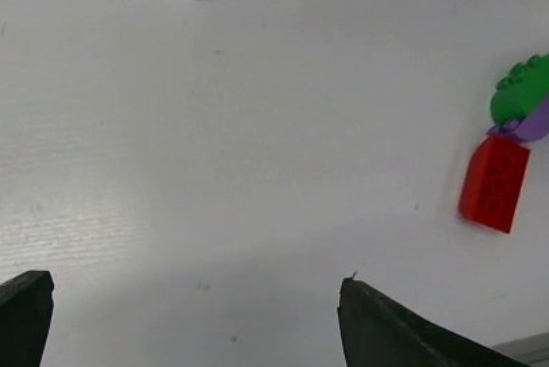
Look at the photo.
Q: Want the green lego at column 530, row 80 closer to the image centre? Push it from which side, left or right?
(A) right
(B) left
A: (A) right
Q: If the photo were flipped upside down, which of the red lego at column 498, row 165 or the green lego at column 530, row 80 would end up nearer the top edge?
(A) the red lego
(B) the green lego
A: (A) the red lego
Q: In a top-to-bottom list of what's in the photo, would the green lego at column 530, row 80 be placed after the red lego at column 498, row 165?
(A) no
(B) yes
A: (A) no
